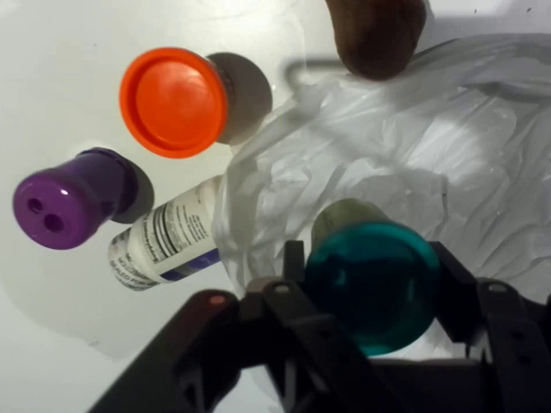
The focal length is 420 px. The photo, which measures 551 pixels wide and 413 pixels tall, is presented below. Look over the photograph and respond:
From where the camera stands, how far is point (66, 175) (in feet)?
0.747

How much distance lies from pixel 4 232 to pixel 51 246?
111 mm

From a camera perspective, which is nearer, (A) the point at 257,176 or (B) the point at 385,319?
(B) the point at 385,319

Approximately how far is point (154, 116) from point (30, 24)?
116 mm

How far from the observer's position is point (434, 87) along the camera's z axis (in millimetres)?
198

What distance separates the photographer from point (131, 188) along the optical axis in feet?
0.907

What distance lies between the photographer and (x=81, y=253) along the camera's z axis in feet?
1.022

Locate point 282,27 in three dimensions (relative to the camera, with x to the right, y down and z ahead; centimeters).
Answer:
(0.4, -9.7, 22.8)

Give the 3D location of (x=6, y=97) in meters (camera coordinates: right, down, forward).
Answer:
(-0.170, -0.069, 0.273)

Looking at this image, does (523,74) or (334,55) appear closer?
(523,74)

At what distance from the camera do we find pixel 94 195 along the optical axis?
23.4 centimetres

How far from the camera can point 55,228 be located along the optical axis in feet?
0.761

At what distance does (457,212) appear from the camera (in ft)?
0.813

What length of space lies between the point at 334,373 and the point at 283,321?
24mm

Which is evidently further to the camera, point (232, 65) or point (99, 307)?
point (99, 307)

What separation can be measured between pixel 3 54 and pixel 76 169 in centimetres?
9.4

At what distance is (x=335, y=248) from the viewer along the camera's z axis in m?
0.144

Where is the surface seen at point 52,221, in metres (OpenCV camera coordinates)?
(-0.121, 0.008, 0.232)

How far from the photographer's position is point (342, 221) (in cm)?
15.8

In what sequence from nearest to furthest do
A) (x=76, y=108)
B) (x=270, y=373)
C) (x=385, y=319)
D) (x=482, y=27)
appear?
(x=270, y=373) < (x=385, y=319) < (x=482, y=27) < (x=76, y=108)

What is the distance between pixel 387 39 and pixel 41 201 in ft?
0.624

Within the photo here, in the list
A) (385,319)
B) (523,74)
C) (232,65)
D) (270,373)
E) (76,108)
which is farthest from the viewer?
(76,108)

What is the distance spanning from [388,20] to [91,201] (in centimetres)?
17.3
